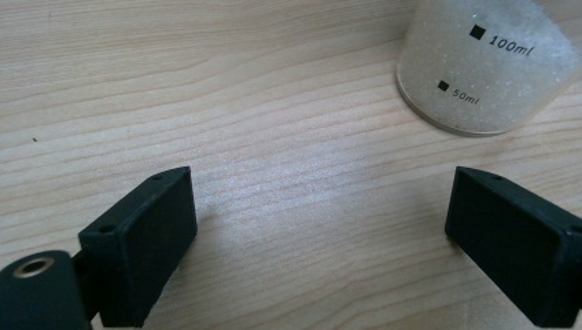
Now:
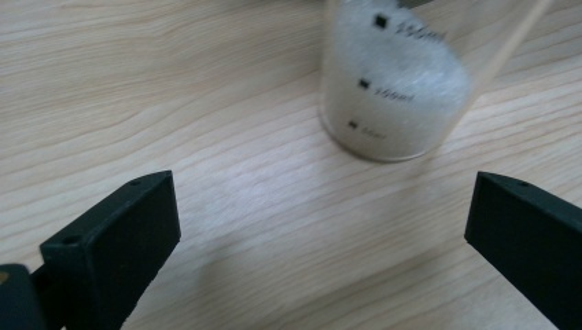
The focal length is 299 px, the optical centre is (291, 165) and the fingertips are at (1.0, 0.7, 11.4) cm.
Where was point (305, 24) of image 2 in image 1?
out of view
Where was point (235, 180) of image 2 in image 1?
[304, 135]
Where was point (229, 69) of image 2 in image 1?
[303, 30]
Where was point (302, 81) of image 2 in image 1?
[378, 49]
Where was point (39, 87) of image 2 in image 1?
[111, 26]
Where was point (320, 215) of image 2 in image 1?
[393, 178]
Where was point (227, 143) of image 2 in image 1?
[297, 98]
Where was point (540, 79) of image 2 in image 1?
out of view
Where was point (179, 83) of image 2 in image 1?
[250, 37]
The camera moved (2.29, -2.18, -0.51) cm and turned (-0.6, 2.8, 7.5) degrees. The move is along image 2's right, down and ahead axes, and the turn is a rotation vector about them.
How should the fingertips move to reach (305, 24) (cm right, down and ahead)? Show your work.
Same point in image 1: out of view, so can't triangulate
Estimated depth: about 18.4 cm
Right of the camera = (x - centre x) * depth / focal length = (305 - 291) * 18.4 / 299 = 0.9 cm
Down from the camera = (y - centre y) * depth / focal length = (24 - 165) * 18.4 / 299 = -8.7 cm
Offset = (right, down, depth) - fingertips = (0.9, -8.7, 18.4) - (1.0, 0.7, 11.4) = (-0.1, -9.4, 7.0) cm
Would the fingertips close on that exact spot? no
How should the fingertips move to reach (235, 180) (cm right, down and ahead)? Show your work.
Same point in image 1: (304, 135)
Lens distortion: small
With the camera's turn undone = (304, 135) rotated by (0.6, -2.8, -7.5) degrees = (285, 131)
Shift in x = 285 - 235 = 50 px
Pixels from centre = 285 - 291 = -6 px
Depth = (focal length * move right - pixels from centre * move ahead) / shift = (299 * 2.29 - (-6) * (-0.51)) / 50 = (684.71 - 3.06) / 50 = 681.65 / 50 = 13.6 cm
Right of the camera = (x - centre x) * depth / focal length = (235 - 291) * 13.6 / 299 = -2.5 cm
Down from the camera = (y - centre y) * depth / focal length = (180 - 165) * 13.6 / 299 = 0.7 cm
Offset = (right, down, depth) - fingertips = (-2.5, 0.7, 13.6) - (1.0, 0.7, 11.4) = (-3.5, 0.0, 2.2) cm
Would the fingertips close on that exact spot? no
